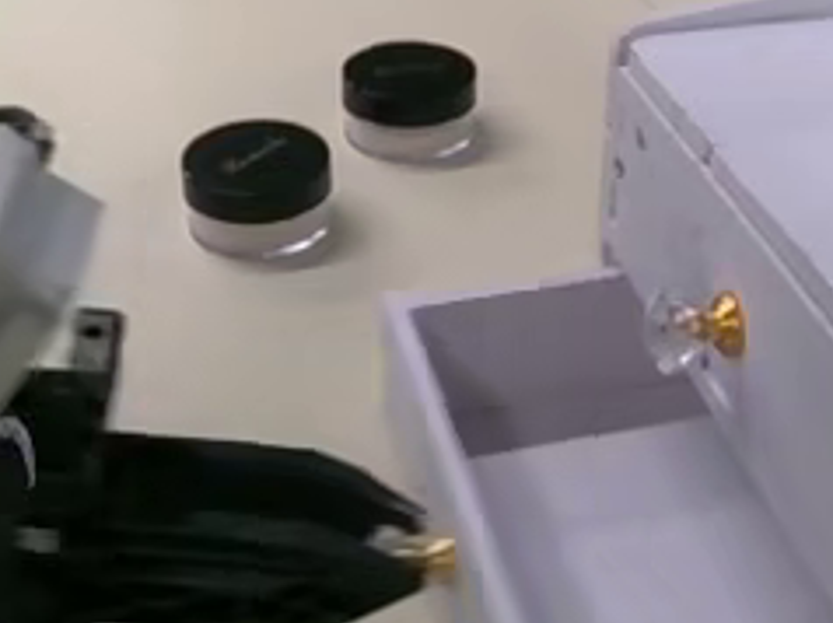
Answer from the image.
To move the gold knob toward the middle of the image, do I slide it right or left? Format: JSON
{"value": "left"}
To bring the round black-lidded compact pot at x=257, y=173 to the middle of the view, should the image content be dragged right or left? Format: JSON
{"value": "right"}
